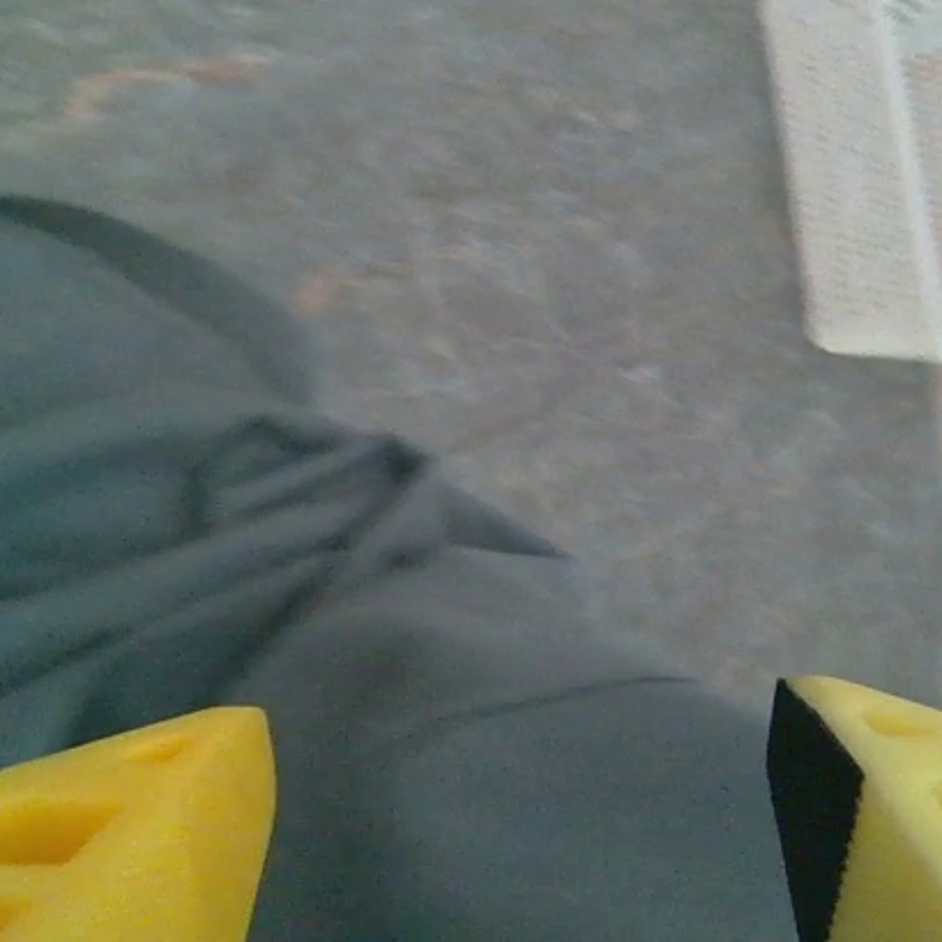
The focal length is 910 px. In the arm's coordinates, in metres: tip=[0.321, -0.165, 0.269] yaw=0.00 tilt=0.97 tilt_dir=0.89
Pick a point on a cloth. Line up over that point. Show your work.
Cloth: pixel (81, 517)
Going straight down, the gripper lands at: (27, 666)
Gap right in the image: about 0.012 m
Gap up in the image: about 0.040 m
Image right, in the arm's axes = (cos(yaw), sin(yaw)) = (cos(0.00), sin(0.00)) = (1.000, 0.000)
Image up, in the arm's axes = (-sin(yaw), cos(yaw)) = (0.000, 1.000)
Move = gap right * image right + gap up * image up = 0.012 * (1.000, 0.000) + 0.040 * (0.000, 1.000) = (0.012, 0.040) m
Target = tip + move = (0.321, -0.165) + (0.012, 0.040) = (0.333, -0.125) m
Length of the move = sqrt(0.012^2 + 0.040^2) = 0.042 m
Lined up before moving (within 0.02 m)? 0.042 >= 0.02, so no
